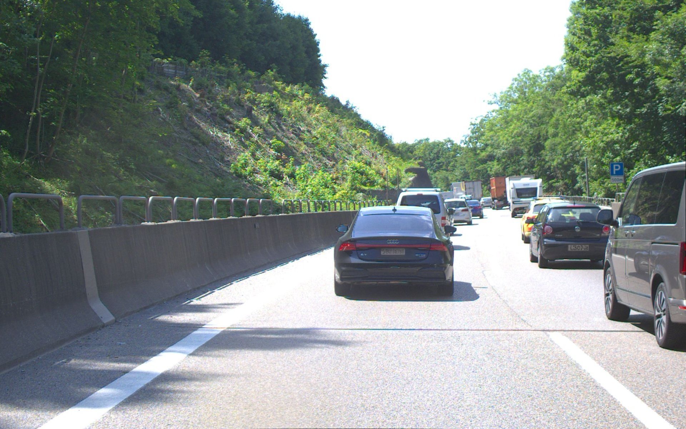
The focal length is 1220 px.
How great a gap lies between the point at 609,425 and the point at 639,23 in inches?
2273

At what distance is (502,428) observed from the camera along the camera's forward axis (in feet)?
27.0

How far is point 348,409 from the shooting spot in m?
8.96

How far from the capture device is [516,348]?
12590 millimetres

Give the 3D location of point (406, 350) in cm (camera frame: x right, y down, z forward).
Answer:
(66, 141, 1238)

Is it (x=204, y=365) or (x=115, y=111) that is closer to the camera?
(x=204, y=365)

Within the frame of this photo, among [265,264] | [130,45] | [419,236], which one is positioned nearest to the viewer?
[419,236]

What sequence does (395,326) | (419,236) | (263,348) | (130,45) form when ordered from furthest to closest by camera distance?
1. (130,45)
2. (419,236)
3. (395,326)
4. (263,348)

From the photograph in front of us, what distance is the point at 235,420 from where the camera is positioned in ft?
27.9

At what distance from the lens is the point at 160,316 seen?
15673 millimetres

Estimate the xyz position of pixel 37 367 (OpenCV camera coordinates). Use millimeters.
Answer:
(-2726, 1406, 11007)

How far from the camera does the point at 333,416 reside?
28.2 feet

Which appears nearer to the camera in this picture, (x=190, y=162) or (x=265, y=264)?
(x=265, y=264)

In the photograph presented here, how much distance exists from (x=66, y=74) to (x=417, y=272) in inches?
1919

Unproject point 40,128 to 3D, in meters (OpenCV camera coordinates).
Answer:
(-14.20, -3.82, 57.98)

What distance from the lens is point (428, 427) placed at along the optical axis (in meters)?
8.29

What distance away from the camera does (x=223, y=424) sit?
840cm

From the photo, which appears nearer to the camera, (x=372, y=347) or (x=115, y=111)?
(x=372, y=347)

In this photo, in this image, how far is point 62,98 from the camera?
5818 centimetres

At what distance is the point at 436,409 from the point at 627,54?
6065cm

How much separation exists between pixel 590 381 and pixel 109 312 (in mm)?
6289

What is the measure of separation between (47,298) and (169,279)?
6.00m

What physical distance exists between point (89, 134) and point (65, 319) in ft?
177
